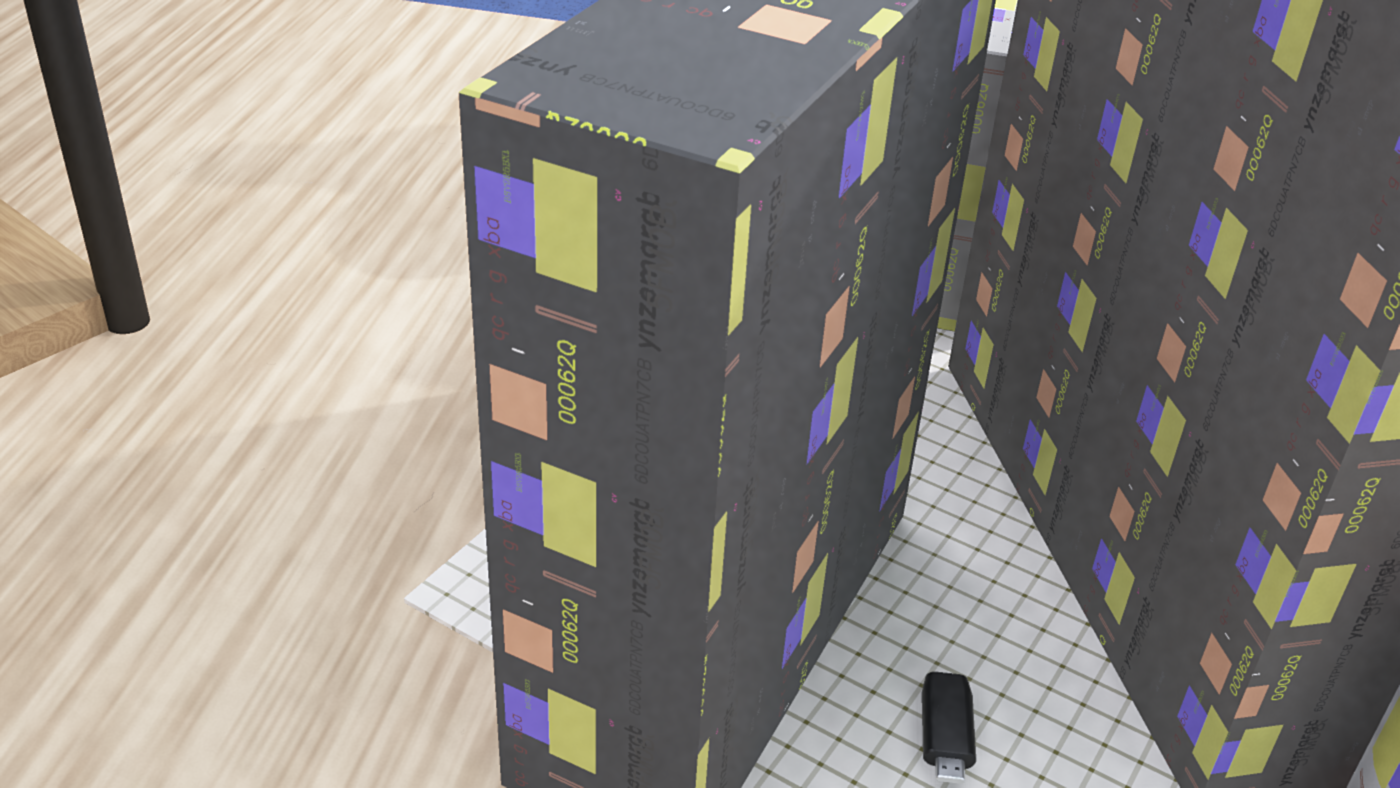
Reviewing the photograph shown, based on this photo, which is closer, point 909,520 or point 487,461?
point 487,461

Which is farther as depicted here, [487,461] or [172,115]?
[172,115]

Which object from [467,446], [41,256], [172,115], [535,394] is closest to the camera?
[535,394]

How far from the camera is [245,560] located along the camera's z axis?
467 millimetres

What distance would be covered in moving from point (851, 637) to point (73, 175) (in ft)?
1.07

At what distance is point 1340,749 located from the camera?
396mm

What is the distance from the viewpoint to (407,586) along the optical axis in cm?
46.1

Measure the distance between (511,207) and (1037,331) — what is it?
251mm

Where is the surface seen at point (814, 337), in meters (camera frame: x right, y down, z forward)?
(0.026, -0.013, 0.326)

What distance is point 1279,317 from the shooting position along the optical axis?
13.47 inches

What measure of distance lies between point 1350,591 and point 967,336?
0.694ft

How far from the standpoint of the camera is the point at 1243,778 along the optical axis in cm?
39.6

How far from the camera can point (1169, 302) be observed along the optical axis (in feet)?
1.29

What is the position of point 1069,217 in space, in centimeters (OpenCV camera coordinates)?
(11.6, -5.6, 44.9)

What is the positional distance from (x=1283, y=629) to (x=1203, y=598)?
0.104 feet

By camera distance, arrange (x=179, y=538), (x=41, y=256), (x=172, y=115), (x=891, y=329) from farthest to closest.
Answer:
(x=172, y=115)
(x=41, y=256)
(x=179, y=538)
(x=891, y=329)

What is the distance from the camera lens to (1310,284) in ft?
1.08

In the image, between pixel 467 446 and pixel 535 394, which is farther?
pixel 467 446

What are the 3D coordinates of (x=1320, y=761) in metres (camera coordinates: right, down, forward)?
(0.173, 0.103, 0.398)

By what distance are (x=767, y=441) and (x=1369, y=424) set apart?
0.439ft

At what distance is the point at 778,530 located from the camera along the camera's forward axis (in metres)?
0.35

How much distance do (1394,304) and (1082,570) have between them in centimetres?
17.8

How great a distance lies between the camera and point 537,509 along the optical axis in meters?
0.33
